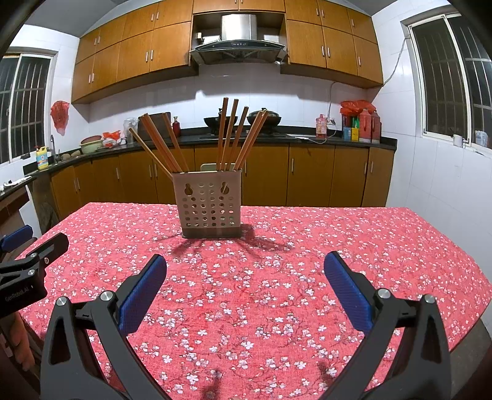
Input: Does the beige perforated utensil holder seen at x=207, y=198 measure less than 0.062 metres from side to side?
Output: no
Input: Distance, the beige perforated utensil holder seen at x=207, y=198 to the red floral cloth seen at x=245, y=317?
Output: 0.23 metres
Input: Work out how far the beige perforated utensil holder seen at x=207, y=198 is from the camera's viewpoint.
Output: 0.36 metres
